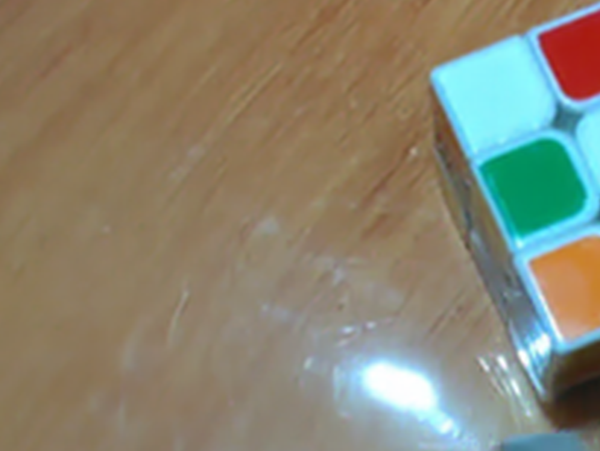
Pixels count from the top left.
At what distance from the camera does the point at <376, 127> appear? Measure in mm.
285 millimeters

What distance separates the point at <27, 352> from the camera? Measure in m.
0.281 meters

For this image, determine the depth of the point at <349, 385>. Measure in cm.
27.0 centimeters

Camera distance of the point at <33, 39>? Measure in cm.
30.2 centimeters

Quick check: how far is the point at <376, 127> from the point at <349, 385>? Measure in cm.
5.6 centimeters

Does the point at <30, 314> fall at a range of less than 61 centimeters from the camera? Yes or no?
Yes

